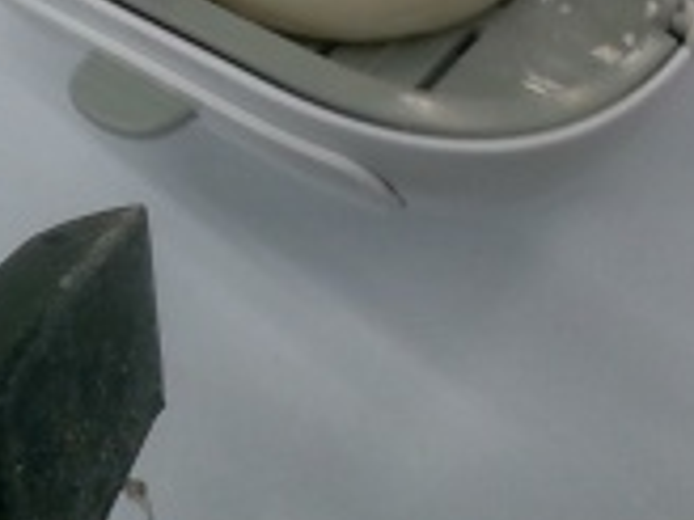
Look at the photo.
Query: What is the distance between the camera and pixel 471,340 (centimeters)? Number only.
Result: 16.8
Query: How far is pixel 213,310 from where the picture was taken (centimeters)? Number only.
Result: 18.6
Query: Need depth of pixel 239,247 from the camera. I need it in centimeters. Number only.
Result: 18.6
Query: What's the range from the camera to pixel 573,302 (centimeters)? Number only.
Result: 16.3
